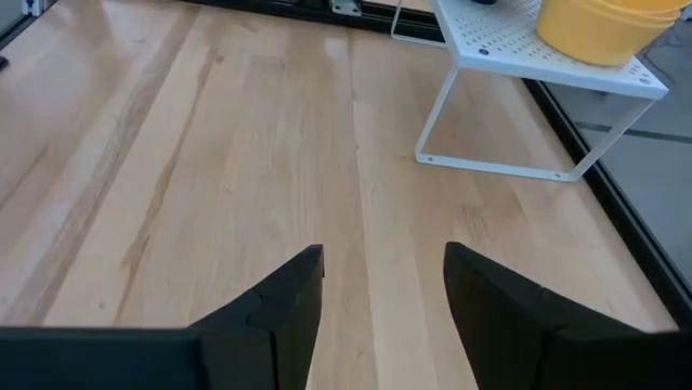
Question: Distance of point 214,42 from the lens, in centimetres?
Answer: 50 cm

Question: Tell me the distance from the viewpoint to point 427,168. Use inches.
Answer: 16 in

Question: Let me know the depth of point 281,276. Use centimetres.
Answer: 8 cm

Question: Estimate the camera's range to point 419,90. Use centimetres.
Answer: 52 cm

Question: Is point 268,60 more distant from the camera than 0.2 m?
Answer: Yes

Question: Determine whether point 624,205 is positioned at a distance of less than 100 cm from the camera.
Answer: Yes

